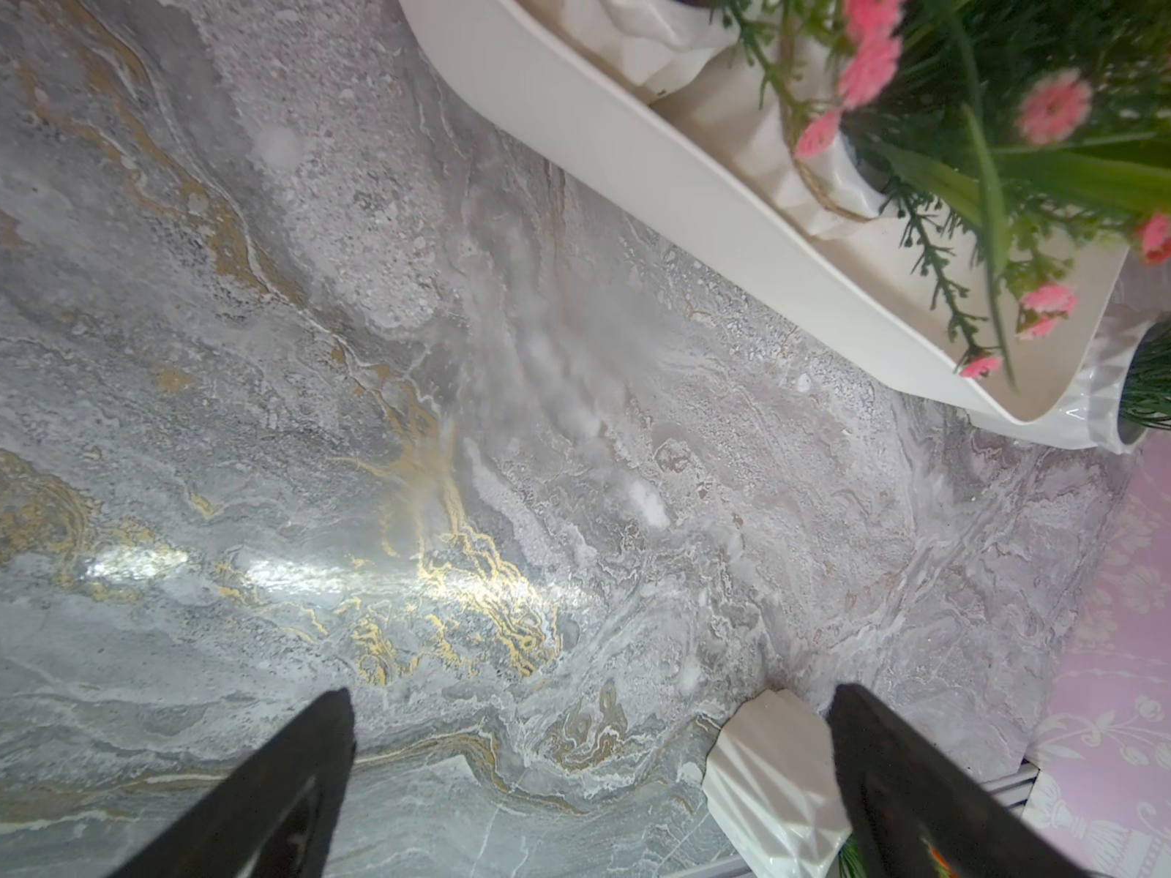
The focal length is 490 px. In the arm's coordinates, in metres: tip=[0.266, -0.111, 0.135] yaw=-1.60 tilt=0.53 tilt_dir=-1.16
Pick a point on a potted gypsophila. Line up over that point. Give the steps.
Potted gypsophila: at (1153, 99)
Where the gripper would land: (453, 493)
Gap right in the picture ≈ 0.115 m
Gap up in the picture ≈ 0.107 m
Picture right, in the arm's axes = (cos(yaw), sin(yaw)) = (cos(-1.60), sin(-1.60)) = (-0.029, -1.000)
Picture up, in the arm's axes = (-sin(yaw), cos(yaw)) = (1.000, -0.029)
Move = gap right · picture right + gap up · picture up = 0.115 · (-0.029, -1.000) + 0.107 · (1.000, -0.029) = (0.104, -0.118) m
New position = tip + move = (0.266, -0.111) + (0.104, -0.118) = (0.370, -0.229) m
Distance to move = √(0.104² + (-0.118)²) = 0.157 m
Lined up already (within 0.02 m)? 0.157 ≥ 0.02, so no
